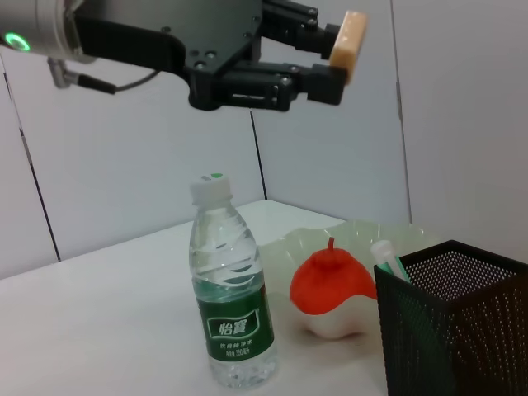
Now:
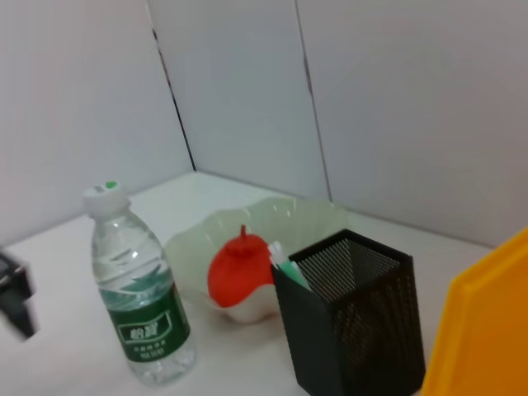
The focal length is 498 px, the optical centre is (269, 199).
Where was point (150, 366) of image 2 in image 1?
[233, 367]
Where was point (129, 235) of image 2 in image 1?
[228, 228]
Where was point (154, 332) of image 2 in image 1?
[243, 330]
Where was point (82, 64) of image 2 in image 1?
[174, 88]
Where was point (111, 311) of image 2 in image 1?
[202, 302]
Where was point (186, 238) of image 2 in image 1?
[266, 252]
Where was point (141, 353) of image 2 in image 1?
[227, 351]
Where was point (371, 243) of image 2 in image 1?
[484, 254]
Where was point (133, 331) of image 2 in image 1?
[222, 325]
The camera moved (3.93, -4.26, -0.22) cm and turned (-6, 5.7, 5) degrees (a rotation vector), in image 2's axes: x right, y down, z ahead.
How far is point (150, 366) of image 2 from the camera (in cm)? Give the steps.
Match in image 1: (233, 367)
Lens distortion: small
Corrected for the turn = (233, 367) rotated by (6, -5.7, -5) degrees = (197, 317)
Disparity in y = 317 - 366 = -49 px
Pixels from centre = 317 - 199 = 118 px
Depth = (focal length · move down - pixels from centre · move ahead) / disparity = (498 · (-4.26) - 118 · (-0.22)) / (-49) = (-2121.48 - (-25.96)) / (-49) = -2095.52 / (-49) = 42.8 cm
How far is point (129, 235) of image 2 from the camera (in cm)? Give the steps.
Match in image 1: (228, 228)
Lens distortion: small
Corrected for the turn = (228, 228) rotated by (6, -5.7, -5) degrees = (178, 182)
Disparity in y = 182 - 235 = -53 px
Pixels from centre = 182 - 199 = -17 px
Depth = (focal length · move down - pixels from centre · move ahead) / disparity = (498 · (-4.26) - (-17) · (-0.22)) / (-53) = (-2121.48 - 3.74) / (-53) = -2125.22 / (-53) = 40.1 cm
